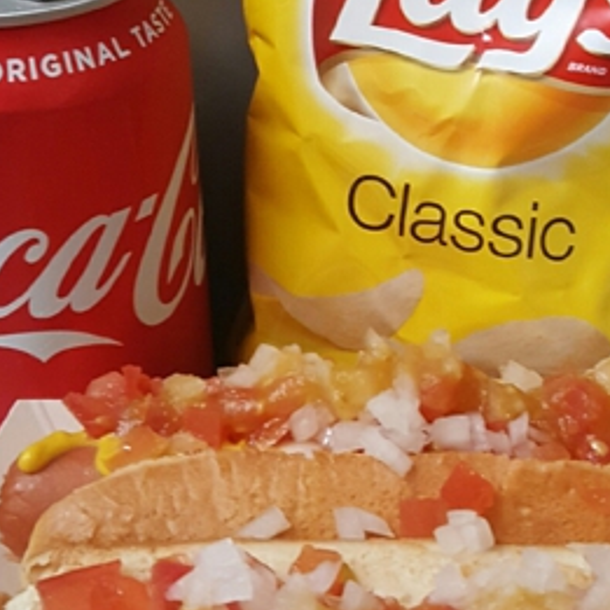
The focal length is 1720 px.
Any idea how wide the diced onion at [218, 578] is? Tell me briefly.
Answer:
Maybe 10 mm.
longest dimension the diced onion at [218, 578]
Answer in a sentence.
Answer:
That's around 15 mm.
Of the diced onion at [218, 578] and the yellow chip bag at [505, 66], which has the smaller depth? Tell me briefly.
Answer:
The diced onion, it seems.
